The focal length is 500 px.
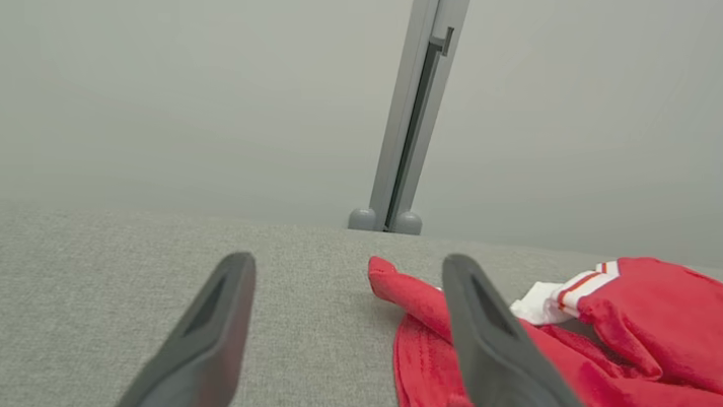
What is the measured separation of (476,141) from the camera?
2.301 ft

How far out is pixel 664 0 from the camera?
0.635 meters

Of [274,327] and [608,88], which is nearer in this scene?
[274,327]

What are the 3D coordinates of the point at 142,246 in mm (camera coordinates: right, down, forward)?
(-149, 30, 337)

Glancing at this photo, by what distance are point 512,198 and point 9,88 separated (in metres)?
0.687

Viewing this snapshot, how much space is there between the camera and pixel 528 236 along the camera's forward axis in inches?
30.62

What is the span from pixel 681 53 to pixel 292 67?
1.696 ft

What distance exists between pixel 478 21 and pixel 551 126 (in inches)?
7.18

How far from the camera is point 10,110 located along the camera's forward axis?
24.51 inches

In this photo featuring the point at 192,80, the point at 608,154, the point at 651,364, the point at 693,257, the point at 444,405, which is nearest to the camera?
the point at 444,405

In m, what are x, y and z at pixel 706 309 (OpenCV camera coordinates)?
(0.208, 0.064, 0.291)

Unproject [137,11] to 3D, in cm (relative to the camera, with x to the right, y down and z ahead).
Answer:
(-26.0, -22.2, 58.8)

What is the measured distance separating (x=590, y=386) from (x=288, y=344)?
0.513 feet

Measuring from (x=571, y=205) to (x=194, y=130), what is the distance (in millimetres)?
560

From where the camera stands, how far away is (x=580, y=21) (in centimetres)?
63.9

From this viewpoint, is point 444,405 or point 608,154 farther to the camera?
point 608,154

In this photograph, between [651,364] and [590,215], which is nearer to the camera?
[651,364]

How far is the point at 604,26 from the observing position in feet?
2.111

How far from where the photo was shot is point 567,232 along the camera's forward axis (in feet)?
2.566

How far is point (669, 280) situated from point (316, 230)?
0.252m

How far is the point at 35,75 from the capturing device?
607 mm

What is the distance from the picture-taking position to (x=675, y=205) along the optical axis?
77.5cm

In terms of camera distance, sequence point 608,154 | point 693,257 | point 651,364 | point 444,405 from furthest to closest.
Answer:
point 693,257 > point 608,154 > point 651,364 > point 444,405
